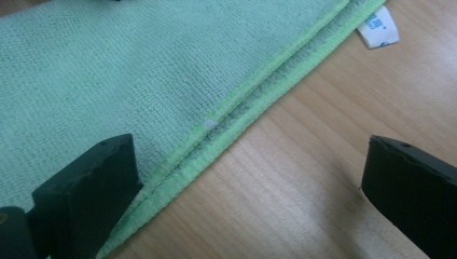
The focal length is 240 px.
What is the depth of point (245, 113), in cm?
11.0
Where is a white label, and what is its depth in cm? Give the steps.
Pixel: (378, 28)
Opposite edges: (370, 15), (387, 44)
Size in the image = √((387 − 370)² + (44 − 15)²) = 34 px
Actual size ≈ 2.0 cm
Depth = focal length × actual size / size in the image = 240 × 2.0 / 34 = 14.1 cm
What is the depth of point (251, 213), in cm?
9.5
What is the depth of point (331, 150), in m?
0.107
